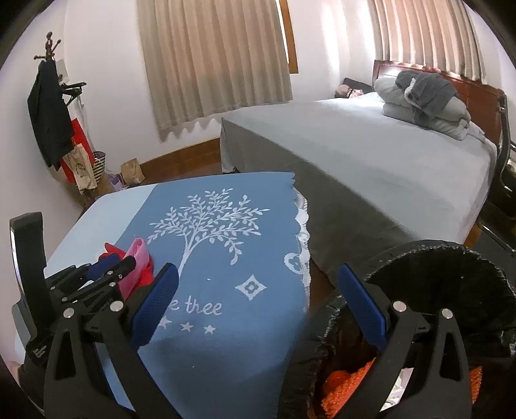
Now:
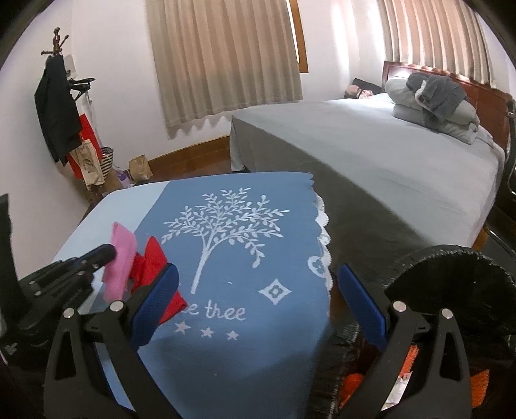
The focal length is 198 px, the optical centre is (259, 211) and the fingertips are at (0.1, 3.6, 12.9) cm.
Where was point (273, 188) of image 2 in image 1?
[254, 187]
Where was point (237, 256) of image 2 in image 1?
[217, 254]
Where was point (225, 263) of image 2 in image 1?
[205, 261]
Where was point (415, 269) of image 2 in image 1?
[394, 264]
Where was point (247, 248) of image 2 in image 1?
[226, 246]
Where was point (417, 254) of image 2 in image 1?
[397, 249]
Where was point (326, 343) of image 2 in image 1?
[298, 338]
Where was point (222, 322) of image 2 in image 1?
[200, 317]
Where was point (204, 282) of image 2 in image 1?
[185, 279]
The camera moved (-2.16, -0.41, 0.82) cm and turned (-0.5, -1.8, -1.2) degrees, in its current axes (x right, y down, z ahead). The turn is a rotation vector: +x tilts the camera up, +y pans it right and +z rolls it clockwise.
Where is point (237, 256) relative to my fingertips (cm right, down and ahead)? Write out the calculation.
In image 1: (217, 254)
Lens distortion: too large to triangulate
Estimated depth ≈ 24.9 cm
Right of the camera = (x - centre x) × depth / focal length = (237 - 259) × 24.9 / 198 = -2.8 cm
Down from the camera = (y - centre y) × depth / focal length = (256 - 211) × 24.9 / 198 = 5.7 cm
From the fingertips = (right, down, depth) - fingertips = (-2.8, 5.7, 24.9) - (0.1, 3.6, 12.9) = (-2.9, 2.1, 12.0) cm
Between the fingers? no
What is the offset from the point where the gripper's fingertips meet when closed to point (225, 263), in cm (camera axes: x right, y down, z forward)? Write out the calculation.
In image 1: (205, 261)
Lens distortion: too large to triangulate
Estimated depth ≈ 24.1 cm
Right of the camera ≈ -4.4 cm
Down from the camera ≈ 6.6 cm
From the fingertips = (right, down, depth) - fingertips = (-4.4, 6.6, 24.1) - (0.1, 3.6, 12.9) = (-4.5, 3.0, 11.2) cm
Between the fingers? no
